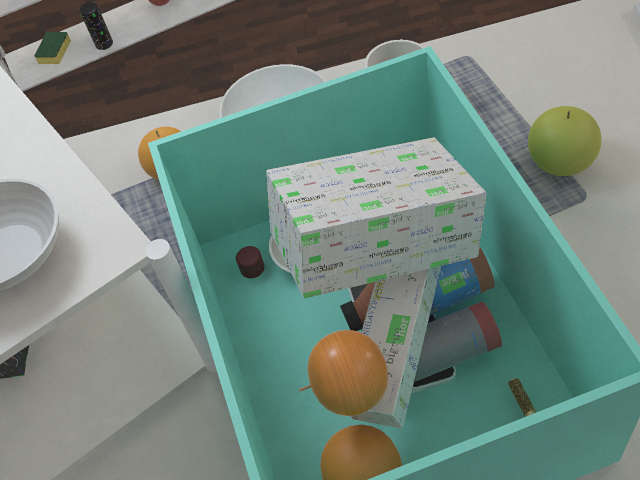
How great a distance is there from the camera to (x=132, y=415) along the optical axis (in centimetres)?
79.1

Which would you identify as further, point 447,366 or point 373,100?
point 373,100

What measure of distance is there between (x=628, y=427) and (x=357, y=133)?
40.2 centimetres

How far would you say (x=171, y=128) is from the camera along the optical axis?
3.131ft

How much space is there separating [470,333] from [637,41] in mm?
517

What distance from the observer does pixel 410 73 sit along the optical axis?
0.820 meters

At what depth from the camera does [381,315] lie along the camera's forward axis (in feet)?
2.330

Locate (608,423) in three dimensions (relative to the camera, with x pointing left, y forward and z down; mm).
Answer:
(-223, 618, 142)

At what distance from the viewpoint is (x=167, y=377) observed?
81.1cm

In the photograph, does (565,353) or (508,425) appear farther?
(565,353)

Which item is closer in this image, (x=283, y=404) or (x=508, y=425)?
(x=508, y=425)

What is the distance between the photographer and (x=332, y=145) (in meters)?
0.861

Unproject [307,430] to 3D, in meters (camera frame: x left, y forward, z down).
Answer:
(0.012, 0.761, 0.182)

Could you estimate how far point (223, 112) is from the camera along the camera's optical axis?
1000mm

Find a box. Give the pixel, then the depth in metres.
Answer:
(374, 215), 0.637 metres

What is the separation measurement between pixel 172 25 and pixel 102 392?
5.673ft

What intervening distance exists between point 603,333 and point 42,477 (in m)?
0.531

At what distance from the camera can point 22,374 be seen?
83.1 centimetres
